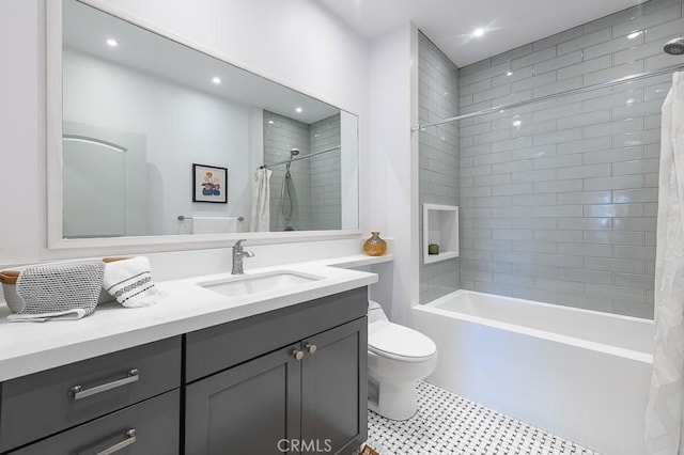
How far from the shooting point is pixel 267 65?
1.82 metres

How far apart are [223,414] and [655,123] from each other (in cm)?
307

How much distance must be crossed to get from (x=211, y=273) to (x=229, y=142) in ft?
2.29

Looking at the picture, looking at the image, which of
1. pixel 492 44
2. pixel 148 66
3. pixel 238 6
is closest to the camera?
pixel 148 66

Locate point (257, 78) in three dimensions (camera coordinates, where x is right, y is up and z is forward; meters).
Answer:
(-0.49, 0.85, 1.76)

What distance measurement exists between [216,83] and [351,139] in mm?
1070

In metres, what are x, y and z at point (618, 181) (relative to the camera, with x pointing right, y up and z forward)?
(2.04, 0.34, 2.27)

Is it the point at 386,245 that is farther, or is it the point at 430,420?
the point at 386,245

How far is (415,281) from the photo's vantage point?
2355mm

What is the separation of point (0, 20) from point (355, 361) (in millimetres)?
1813

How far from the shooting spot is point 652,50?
213cm

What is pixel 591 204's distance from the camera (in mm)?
2383

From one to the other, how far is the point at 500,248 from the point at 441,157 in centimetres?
99

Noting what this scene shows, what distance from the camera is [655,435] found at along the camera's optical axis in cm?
138

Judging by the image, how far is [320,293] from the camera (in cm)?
125

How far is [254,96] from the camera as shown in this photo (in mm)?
1759

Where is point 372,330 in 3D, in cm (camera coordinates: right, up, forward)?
(19, -65, 193)

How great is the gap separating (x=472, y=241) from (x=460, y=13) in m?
1.90

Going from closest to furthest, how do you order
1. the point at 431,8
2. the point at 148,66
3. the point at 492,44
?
1. the point at 148,66
2. the point at 431,8
3. the point at 492,44

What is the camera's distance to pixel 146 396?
0.81 metres

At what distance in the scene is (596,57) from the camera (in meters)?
2.36

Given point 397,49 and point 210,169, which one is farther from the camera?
point 397,49
